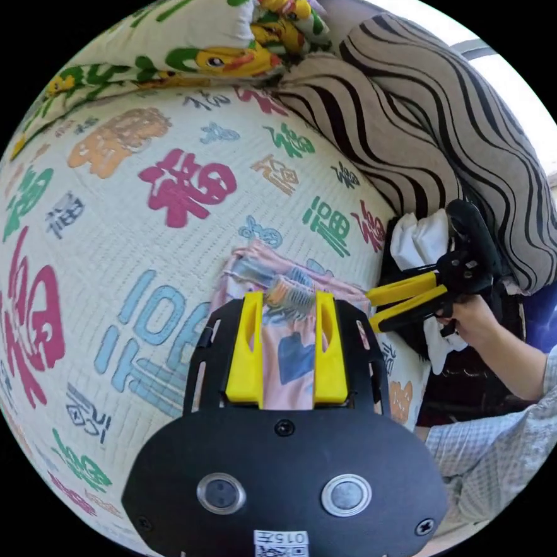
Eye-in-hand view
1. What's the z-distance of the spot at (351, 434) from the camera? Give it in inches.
Roughly 1.5 in.
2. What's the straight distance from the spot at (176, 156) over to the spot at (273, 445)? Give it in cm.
About 19.7 cm.
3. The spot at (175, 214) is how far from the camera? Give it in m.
The camera is 0.116 m from the spot at (175, 214).
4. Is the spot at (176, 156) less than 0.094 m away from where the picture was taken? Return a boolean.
False
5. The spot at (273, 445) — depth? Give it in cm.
3.8 cm from the camera.
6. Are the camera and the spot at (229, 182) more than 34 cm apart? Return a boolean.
False
